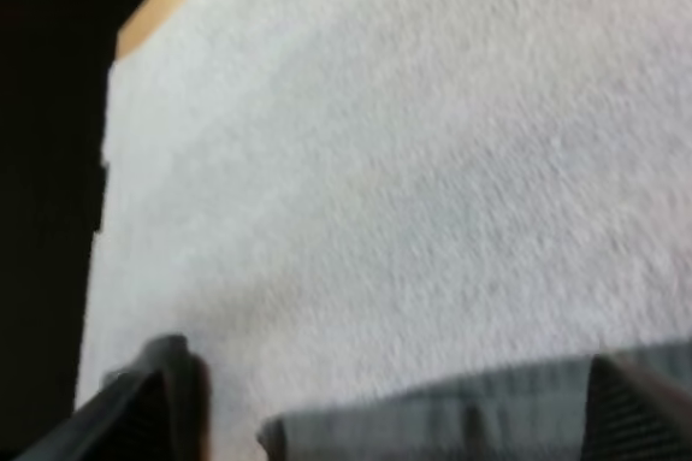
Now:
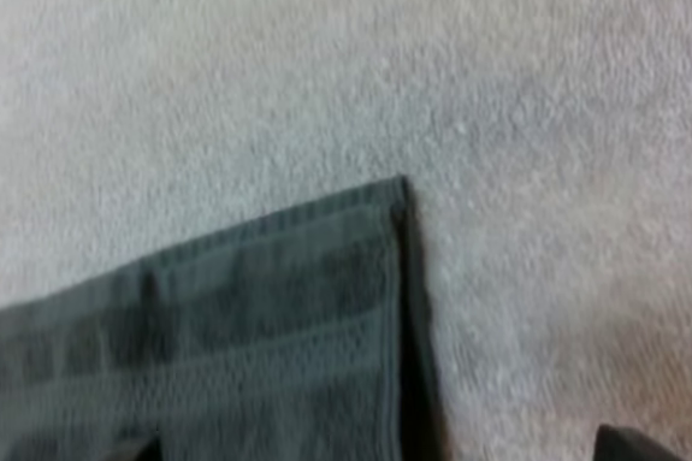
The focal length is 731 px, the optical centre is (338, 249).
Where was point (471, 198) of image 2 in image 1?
out of view
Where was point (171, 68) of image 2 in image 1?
[471, 189]
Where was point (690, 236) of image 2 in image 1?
out of view
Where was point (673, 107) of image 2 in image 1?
out of view
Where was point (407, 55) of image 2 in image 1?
out of view
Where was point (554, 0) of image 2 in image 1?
out of view
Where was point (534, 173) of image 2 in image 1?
out of view
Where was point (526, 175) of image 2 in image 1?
out of view
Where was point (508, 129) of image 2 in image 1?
out of view
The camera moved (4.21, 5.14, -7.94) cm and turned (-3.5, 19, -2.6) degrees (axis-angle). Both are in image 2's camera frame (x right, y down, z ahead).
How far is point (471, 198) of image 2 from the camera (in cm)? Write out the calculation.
In image 1: out of view, so can't triangulate
Estimated depth ≈ 27.5 cm
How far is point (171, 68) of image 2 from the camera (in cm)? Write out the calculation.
In image 1: (471, 189)
Lens distortion: small
With the camera's turn undone = (471, 189) rotated by (3.5, -19, 2.6) degrees = (230, 144)
Parallax in y = 144 − 68 = 76 px
Pixels from centre = 144 − 249 = -105 px
Depth = (focal length × move down − pixels from centre × move ahead) / parallax = (731 × 5.14 − (-105) × (-7.94)) / 76 = (3757.34 − 833.7) / 76 = 2923.64 / 76 = 38.5 cm
